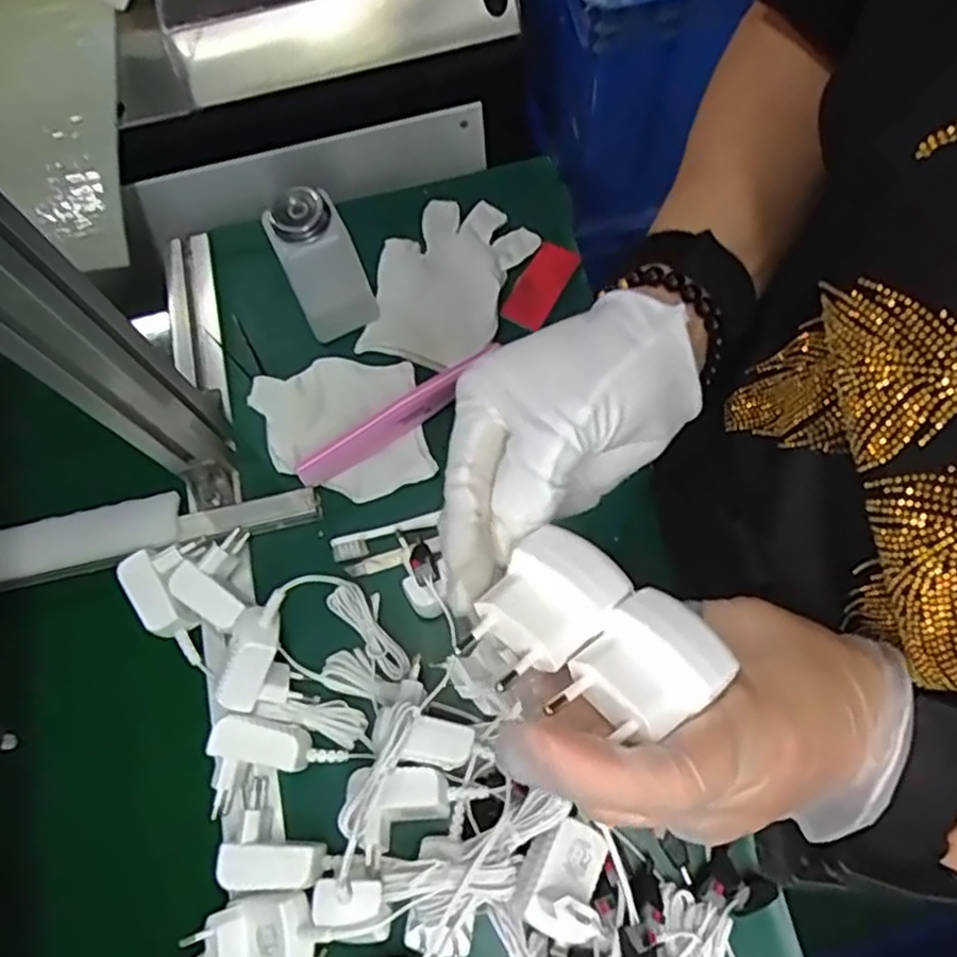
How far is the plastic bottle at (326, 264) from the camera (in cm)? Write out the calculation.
Edge pixels: (287, 190), (354, 330)
True span parallel to the image plane ≈ 11.0 cm
Span in pixels = √((354 − 287)² + (330 − 190)²) = 155 px
Focal length ≈ 740 px
Depth = focal length × true span ÷ span in pixels = 740 × 11.0 ÷ 155 = 52.5 cm
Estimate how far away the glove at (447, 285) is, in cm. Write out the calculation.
Edge pixels: (484, 201), (405, 359)
True span parallel to the image plane ≈ 14.0 cm
Span in pixels = √((484 − 405)² + (359 − 201)²) = 177 px
Depth = focal length × true span ÷ span in pixels = 740 × 14.0 ÷ 177 = 58.5 cm
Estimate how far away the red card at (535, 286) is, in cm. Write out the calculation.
Edge pixels: (563, 247), (516, 324)
True span parallel to the image plane ≈ 7.1 cm
Span in pixels = √((563 − 516)² + (324 − 247)²) = 90 px
Depth = focal length × true span ÷ span in pixels = 740 × 7.1 ÷ 90 = 58.4 cm
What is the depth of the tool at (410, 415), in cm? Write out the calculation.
Edge pixels: (298, 477), (498, 345)
True span parallel to the image plane ≈ 17.4 cm
Span in pixels = √((498 − 298)² + (477 − 345)²) = 240 px
Depth = focal length × true span ÷ span in pixels = 740 × 17.4 ÷ 240 = 53.6 cm
